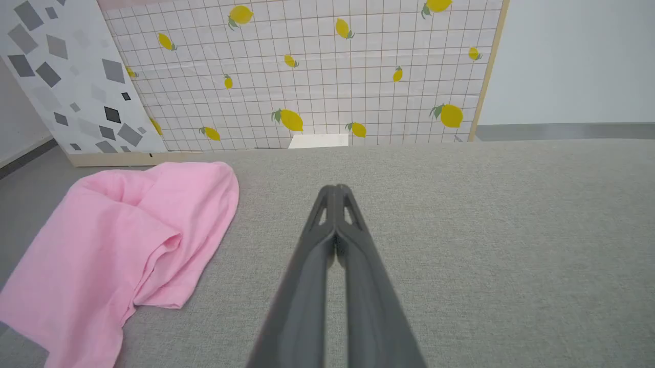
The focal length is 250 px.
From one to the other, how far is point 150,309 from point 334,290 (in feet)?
0.56

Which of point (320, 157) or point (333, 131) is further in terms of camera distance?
point (333, 131)

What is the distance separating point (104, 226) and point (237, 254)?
12.3 centimetres

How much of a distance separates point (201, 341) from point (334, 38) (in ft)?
2.66

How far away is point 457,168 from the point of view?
0.36 metres

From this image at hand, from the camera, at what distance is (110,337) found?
19.4 centimetres

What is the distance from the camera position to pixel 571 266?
0.22 meters

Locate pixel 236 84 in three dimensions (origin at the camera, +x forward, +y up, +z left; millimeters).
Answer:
(875, 317, 314)

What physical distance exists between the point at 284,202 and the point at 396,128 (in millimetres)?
713

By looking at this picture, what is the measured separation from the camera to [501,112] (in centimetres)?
105.1

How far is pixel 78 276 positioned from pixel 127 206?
0.234 ft

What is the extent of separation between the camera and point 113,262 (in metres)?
0.22

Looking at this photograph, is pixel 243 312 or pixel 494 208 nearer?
pixel 243 312

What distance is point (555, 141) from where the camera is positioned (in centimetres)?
42.4

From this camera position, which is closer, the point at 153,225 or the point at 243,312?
the point at 243,312

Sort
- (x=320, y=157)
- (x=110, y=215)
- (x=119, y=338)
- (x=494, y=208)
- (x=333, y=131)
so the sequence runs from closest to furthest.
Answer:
1. (x=119, y=338)
2. (x=110, y=215)
3. (x=494, y=208)
4. (x=320, y=157)
5. (x=333, y=131)

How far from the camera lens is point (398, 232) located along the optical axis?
27.0 cm

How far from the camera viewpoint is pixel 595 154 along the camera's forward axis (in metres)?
0.37

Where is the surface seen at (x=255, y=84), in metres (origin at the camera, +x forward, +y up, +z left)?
(0.872, 0.315, 0.247)

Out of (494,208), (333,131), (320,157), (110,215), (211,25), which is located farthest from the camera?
(333,131)

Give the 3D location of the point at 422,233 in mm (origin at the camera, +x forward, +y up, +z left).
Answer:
(266, -64, -104)

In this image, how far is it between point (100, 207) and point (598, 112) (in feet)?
5.35

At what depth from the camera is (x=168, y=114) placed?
96.5cm
